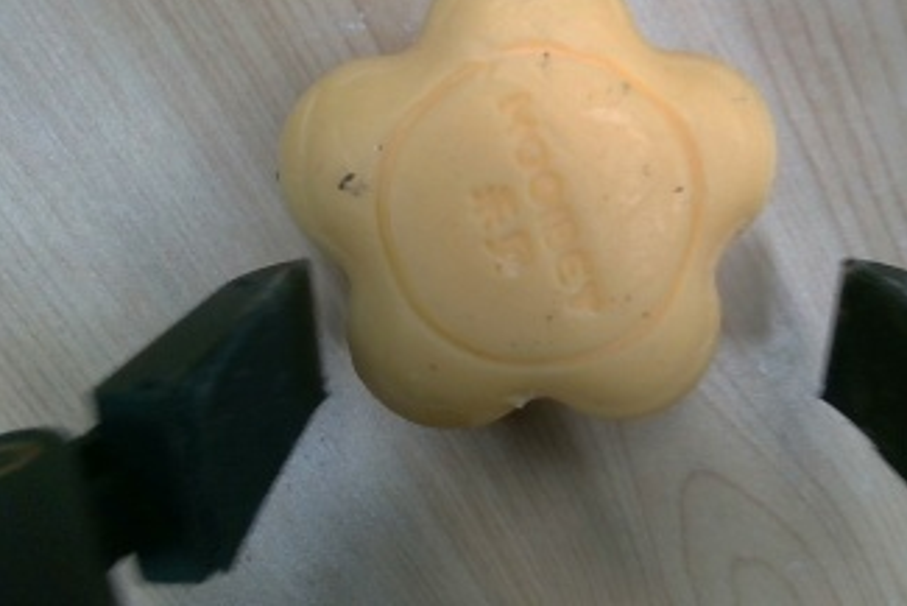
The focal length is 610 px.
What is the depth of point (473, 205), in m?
0.06
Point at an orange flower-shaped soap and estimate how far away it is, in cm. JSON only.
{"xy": [531, 188], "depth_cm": 6.3}
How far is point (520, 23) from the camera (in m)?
0.06
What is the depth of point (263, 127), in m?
0.10
